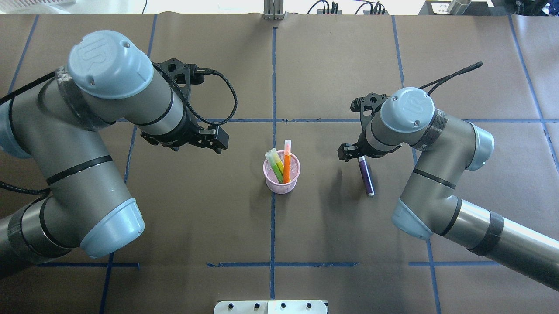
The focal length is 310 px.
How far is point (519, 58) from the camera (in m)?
0.98
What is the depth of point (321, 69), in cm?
96.7
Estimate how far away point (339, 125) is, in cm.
89.5
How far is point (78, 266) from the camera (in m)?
0.74
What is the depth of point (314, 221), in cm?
79.5
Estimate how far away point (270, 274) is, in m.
0.75
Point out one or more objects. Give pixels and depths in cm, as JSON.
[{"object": "aluminium frame post", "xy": [273, 9], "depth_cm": 99.2}, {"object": "metal cup", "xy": [456, 7], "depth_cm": 107.7}]
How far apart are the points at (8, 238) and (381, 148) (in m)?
0.60
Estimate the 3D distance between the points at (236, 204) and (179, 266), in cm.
20.2
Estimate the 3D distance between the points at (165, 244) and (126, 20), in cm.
75.9
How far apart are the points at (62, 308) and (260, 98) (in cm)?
72.7
